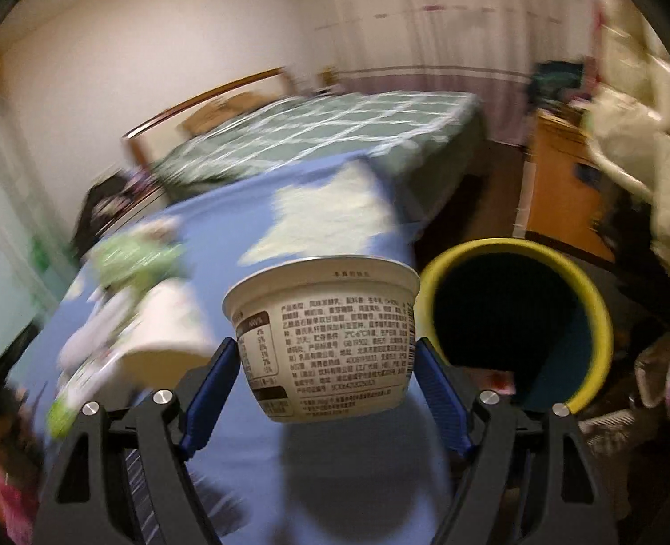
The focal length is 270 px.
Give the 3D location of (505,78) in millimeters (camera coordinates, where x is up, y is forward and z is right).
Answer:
(1791, 1675, 1612)

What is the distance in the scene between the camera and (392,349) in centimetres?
9.4

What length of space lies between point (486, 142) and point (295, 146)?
1.699 metres

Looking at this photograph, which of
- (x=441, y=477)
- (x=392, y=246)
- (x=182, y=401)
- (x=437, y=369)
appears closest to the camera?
(x=182, y=401)

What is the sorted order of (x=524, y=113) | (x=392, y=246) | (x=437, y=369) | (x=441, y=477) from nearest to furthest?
(x=437, y=369) < (x=441, y=477) < (x=392, y=246) < (x=524, y=113)

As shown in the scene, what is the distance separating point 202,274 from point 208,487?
240 millimetres

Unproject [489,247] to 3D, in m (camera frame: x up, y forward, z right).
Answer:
(0.031, 0.297, 0.191)

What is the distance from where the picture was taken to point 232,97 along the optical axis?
2136 mm

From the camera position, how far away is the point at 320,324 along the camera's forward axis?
8.8 centimetres

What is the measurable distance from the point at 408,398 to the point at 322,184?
30.3 cm

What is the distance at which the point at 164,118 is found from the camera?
5.849ft

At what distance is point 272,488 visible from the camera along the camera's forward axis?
0.416 feet

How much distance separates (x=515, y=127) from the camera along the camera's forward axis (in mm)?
1921

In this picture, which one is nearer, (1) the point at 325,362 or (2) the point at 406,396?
(1) the point at 325,362

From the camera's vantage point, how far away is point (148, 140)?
174.2 cm

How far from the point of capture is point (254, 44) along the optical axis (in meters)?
2.088

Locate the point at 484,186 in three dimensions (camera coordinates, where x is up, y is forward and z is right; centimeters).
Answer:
(63.2, 172.8, 111.2)

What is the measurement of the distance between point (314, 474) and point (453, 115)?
1.589 meters

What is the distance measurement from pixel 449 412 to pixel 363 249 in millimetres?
206

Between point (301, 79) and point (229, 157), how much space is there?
7.243 feet

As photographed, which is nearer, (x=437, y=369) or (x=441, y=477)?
(x=437, y=369)

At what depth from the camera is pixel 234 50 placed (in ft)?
6.471

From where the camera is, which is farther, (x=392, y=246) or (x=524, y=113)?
(x=524, y=113)
